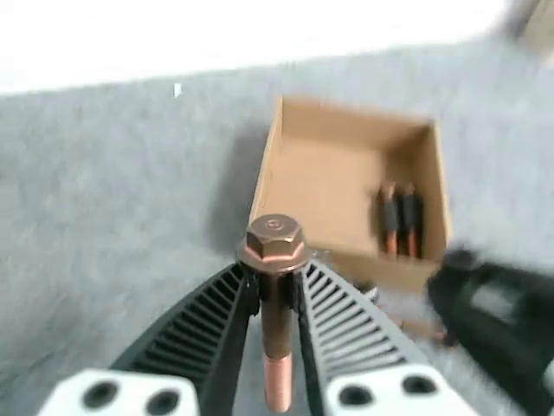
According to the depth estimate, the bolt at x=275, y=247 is 12 cm from the camera.
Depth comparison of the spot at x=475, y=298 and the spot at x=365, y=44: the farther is the spot at x=365, y=44.
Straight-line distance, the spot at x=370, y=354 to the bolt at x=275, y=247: 4 cm.
